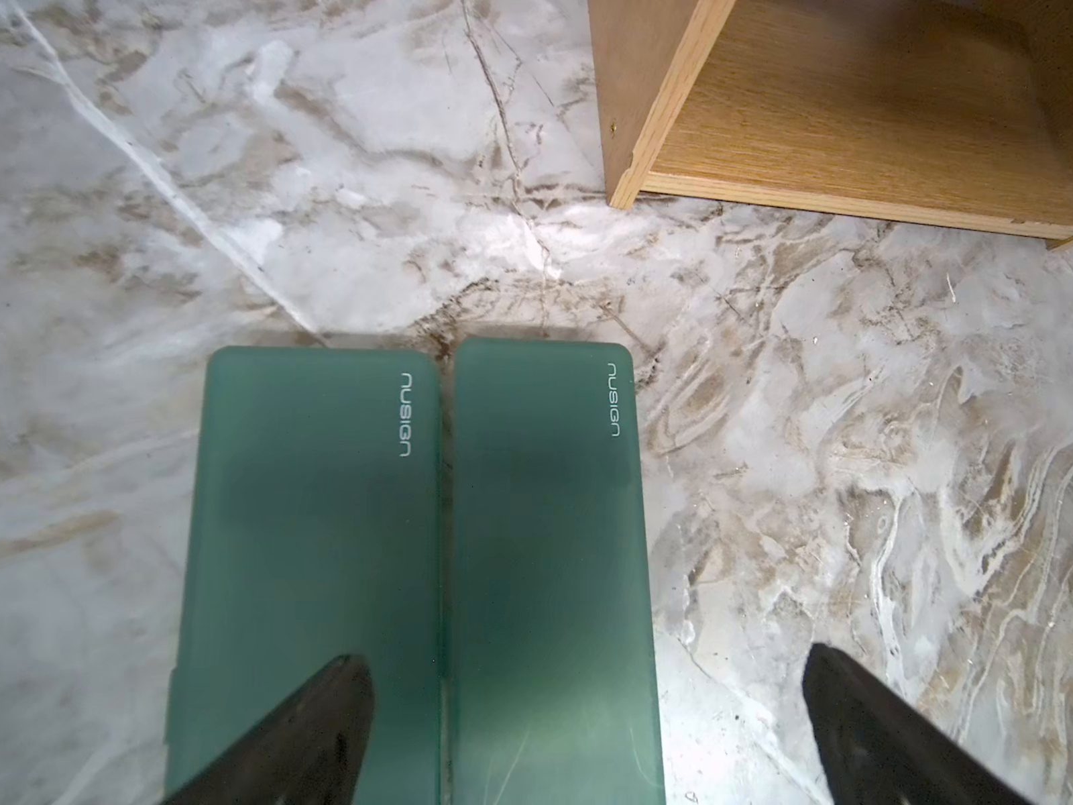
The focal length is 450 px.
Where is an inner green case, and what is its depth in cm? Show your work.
Location: (553, 691)
Edges: (451, 573), (647, 571)
Size in the image = sqrt((647 - 451)^2 + (573 - 571)^2) = 196 px
Physical size: about 6.7 cm
Distance from the camera = focal length * physical size / size in the image = 450 * 6.7 / 196 = 15.4 cm
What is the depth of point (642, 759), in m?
0.15
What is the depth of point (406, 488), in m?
0.14
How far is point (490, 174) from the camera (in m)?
0.20
